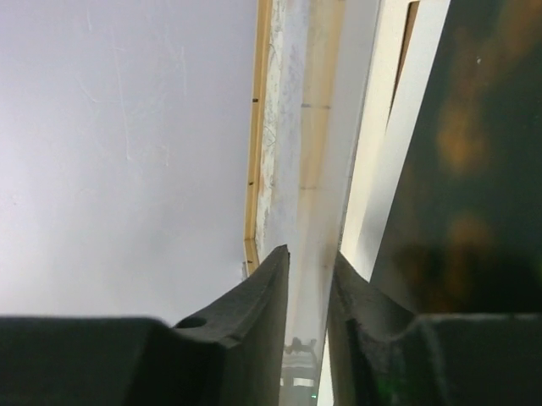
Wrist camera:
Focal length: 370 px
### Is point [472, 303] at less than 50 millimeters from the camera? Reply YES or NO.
NO

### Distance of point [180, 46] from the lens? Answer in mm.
605

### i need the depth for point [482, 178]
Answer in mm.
85

